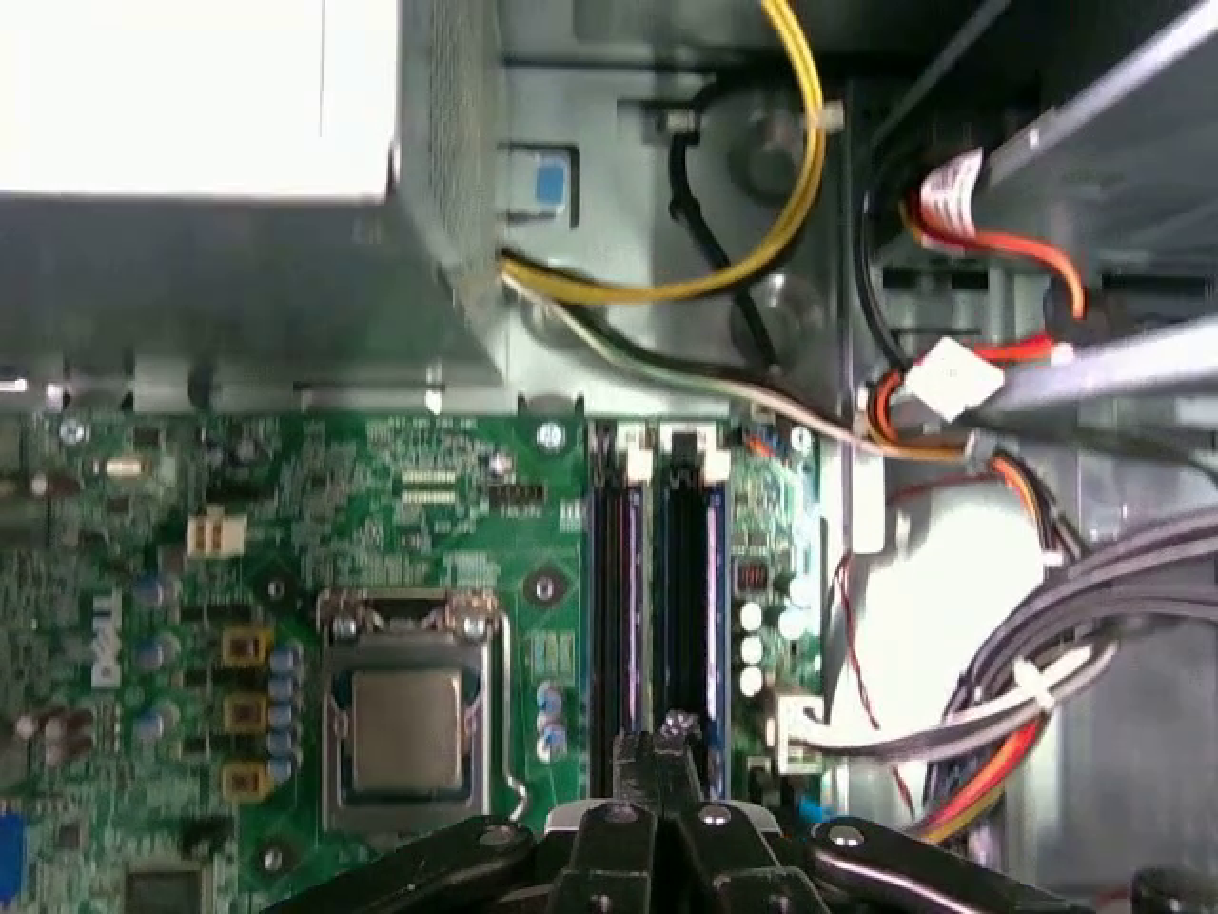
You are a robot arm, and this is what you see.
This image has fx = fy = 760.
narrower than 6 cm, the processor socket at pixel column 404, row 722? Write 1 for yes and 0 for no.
1

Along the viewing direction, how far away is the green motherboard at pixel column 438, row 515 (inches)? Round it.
8 in.

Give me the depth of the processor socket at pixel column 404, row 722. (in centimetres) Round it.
21 cm.

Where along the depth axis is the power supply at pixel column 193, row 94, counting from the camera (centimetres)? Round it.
7 cm.

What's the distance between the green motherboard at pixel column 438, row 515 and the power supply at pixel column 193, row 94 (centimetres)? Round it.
15 cm.

